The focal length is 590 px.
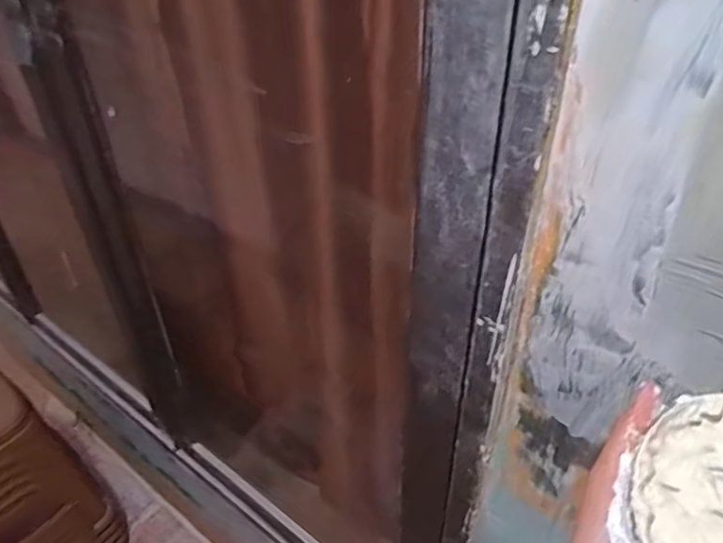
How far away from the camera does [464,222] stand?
0.51 metres

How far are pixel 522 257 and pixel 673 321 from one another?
11.4 cm

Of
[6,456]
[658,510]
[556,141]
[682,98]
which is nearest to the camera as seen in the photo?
[658,510]

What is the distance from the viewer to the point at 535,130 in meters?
0.41

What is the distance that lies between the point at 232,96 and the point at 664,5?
935mm

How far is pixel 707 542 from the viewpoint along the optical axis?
279 millimetres

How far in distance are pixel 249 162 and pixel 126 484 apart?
1.04 metres

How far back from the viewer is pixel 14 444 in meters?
1.20

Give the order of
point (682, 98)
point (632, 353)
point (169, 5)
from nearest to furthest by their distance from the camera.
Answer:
point (682, 98) → point (632, 353) → point (169, 5)

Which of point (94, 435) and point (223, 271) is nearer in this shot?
point (223, 271)

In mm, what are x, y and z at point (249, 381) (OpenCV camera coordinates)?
(-327, 320, 1697)

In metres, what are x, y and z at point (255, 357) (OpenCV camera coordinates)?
(-0.301, 0.242, 1.656)

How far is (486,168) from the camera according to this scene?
466 mm

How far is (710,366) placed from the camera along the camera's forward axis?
0.42 metres

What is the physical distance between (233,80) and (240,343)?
29.92 inches

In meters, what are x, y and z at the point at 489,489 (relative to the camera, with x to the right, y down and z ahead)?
(0.143, 0.247, 0.671)

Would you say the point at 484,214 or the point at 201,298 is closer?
the point at 484,214

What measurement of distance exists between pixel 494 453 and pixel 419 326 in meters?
0.16

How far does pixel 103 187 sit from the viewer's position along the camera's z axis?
3.214 ft

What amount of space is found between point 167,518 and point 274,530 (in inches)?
16.42

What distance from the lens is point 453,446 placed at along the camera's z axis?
68.0cm

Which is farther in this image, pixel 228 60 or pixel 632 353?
pixel 228 60

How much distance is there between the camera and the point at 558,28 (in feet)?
1.22
